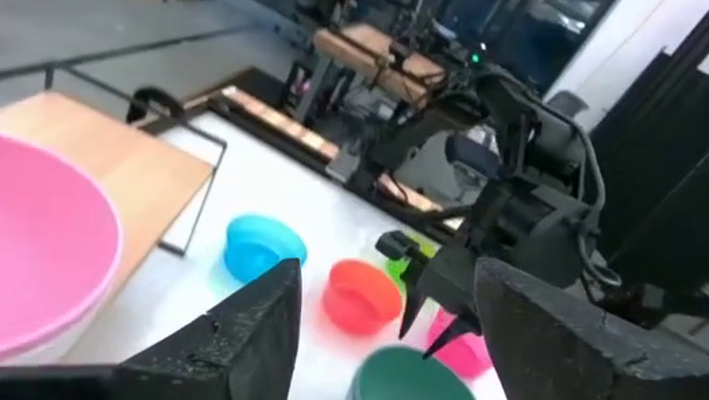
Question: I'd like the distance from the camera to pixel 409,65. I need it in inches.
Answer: Approx. 87.9 in.

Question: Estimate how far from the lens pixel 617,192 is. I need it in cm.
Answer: Approx. 359.2 cm.

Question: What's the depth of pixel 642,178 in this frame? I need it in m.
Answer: Approx. 3.434 m.

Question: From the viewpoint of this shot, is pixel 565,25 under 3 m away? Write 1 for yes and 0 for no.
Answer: 0

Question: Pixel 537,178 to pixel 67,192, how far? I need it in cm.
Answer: Approx. 36.9 cm.

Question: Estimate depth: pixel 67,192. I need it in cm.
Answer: Approx. 26.1 cm.

